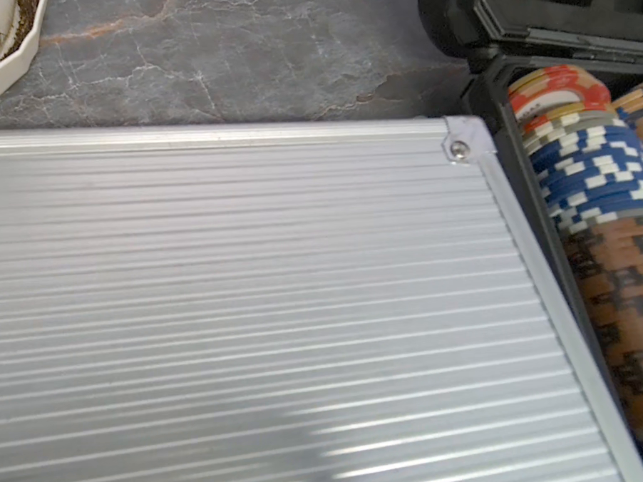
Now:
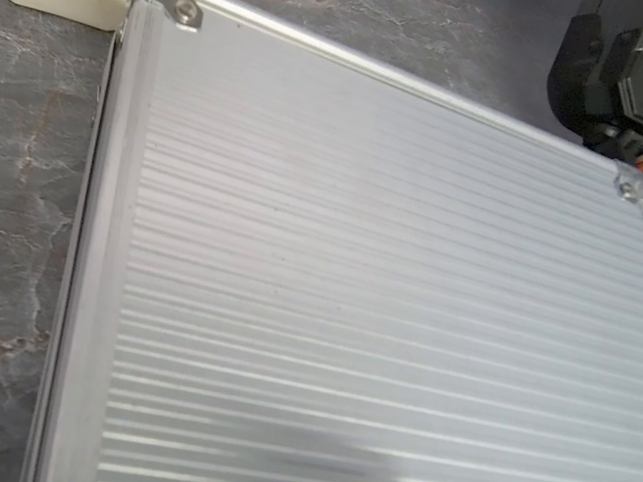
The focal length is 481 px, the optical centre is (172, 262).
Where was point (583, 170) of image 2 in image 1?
[400, 147]
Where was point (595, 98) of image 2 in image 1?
[460, 27]
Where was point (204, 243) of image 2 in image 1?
out of view
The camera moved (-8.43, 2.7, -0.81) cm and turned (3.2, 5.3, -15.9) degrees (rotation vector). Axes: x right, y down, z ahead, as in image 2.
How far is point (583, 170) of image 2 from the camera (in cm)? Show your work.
Same point in image 1: (400, 147)
Lens distortion: small, but non-square pixels can throw off triangulation
Depth by eye ≈ 17.7 cm
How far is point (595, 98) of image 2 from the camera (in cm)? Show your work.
Same point in image 1: (460, 27)
Lens distortion: small, but non-square pixels can throw off triangulation
Depth by eye ≈ 24.5 cm
